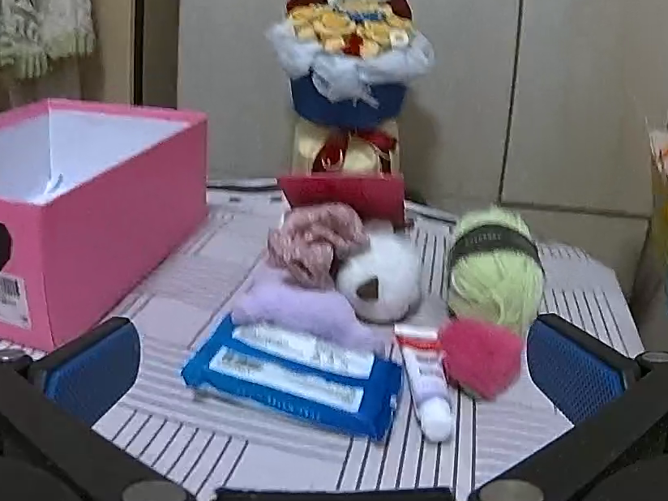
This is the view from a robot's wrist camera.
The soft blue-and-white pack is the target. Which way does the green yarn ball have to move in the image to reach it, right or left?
Left
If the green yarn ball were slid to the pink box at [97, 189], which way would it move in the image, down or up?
Up
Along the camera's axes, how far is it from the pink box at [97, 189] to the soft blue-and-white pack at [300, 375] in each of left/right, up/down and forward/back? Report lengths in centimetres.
Right 14.3 centimeters; down 11.1 centimeters; back 4.7 centimeters
